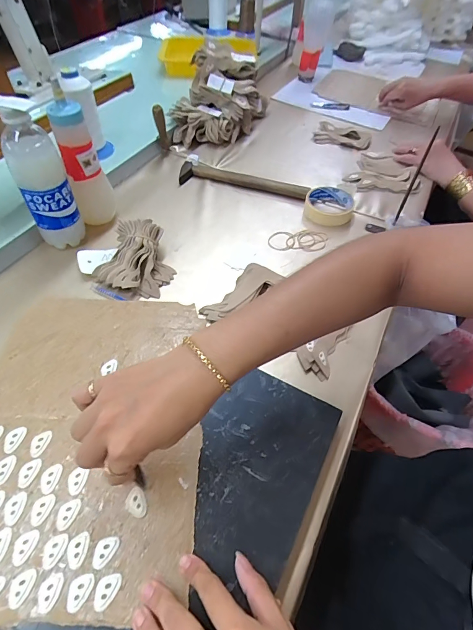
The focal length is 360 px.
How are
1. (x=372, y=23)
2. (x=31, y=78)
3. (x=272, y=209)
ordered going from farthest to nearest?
(x=372, y=23) → (x=31, y=78) → (x=272, y=209)

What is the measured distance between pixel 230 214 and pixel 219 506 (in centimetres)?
46.9

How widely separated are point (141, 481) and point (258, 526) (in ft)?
0.37

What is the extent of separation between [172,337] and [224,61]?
62.6 cm

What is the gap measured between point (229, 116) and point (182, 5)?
2.415 feet

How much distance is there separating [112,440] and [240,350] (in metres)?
0.11

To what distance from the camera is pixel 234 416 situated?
38.4cm

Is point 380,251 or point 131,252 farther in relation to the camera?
point 131,252

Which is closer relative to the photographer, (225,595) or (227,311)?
(225,595)

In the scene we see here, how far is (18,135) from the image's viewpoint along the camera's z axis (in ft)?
1.41

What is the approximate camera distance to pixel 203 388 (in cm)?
26.8

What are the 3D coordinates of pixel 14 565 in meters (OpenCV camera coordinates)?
(-0.183, 0.207, 0.295)

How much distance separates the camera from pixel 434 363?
3.334 feet

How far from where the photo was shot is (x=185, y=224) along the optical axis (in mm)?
603

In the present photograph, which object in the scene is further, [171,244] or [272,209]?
[272,209]

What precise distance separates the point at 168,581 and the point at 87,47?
4.353 feet

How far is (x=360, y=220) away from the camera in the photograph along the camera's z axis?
2.066 ft

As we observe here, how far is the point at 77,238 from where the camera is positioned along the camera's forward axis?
571mm

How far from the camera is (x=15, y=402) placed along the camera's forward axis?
379mm

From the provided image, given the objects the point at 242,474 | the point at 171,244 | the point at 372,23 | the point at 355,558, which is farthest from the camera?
the point at 372,23

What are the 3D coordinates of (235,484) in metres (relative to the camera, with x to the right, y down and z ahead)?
(-0.001, 0.164, 0.343)

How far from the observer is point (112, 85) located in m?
0.83

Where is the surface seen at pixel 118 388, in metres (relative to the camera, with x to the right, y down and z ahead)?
(-0.091, 0.057, 0.275)
